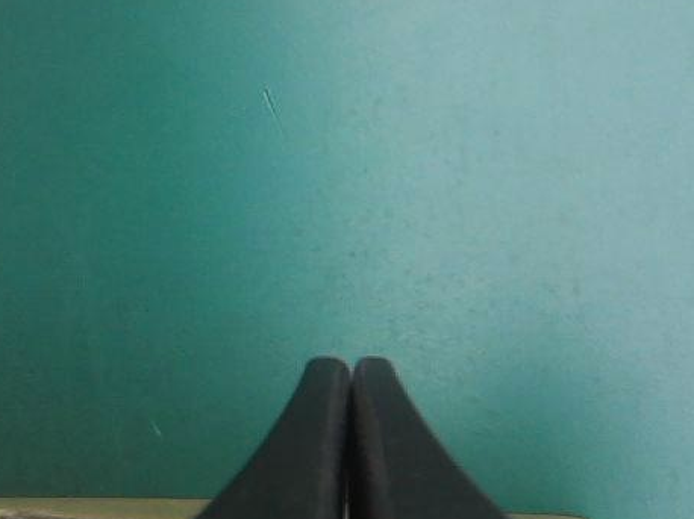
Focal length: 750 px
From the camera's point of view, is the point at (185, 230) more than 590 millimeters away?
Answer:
no
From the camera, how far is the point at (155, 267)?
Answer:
approx. 338 millimeters
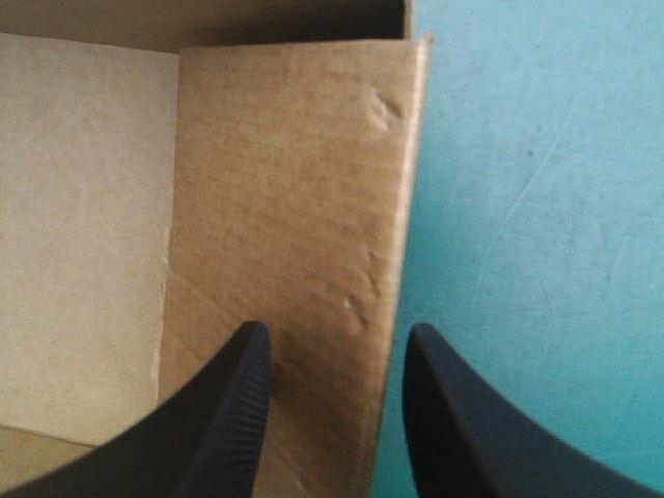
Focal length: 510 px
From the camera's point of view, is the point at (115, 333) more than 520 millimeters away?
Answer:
no
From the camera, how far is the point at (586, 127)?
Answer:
approx. 193 millimeters
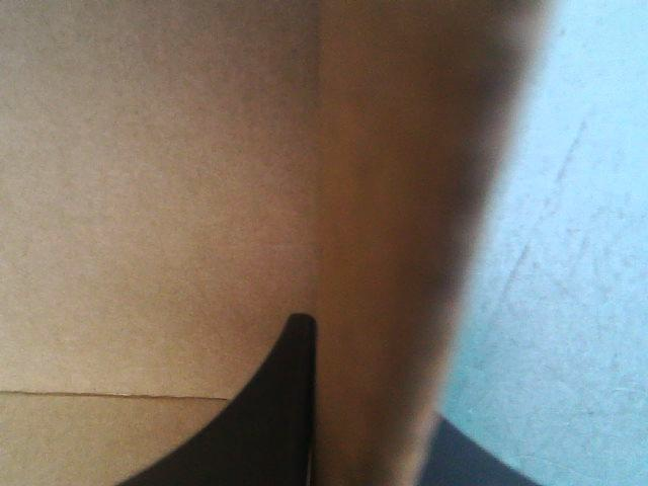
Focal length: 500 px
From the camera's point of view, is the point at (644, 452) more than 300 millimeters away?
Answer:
no
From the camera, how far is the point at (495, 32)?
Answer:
approx. 202 millimeters
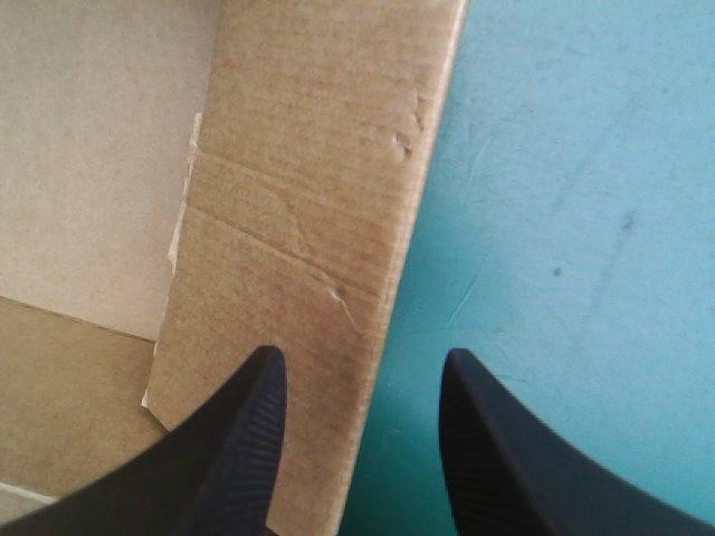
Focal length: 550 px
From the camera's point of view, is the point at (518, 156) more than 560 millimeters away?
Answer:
no
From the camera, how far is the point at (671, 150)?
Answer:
approx. 243 millimeters
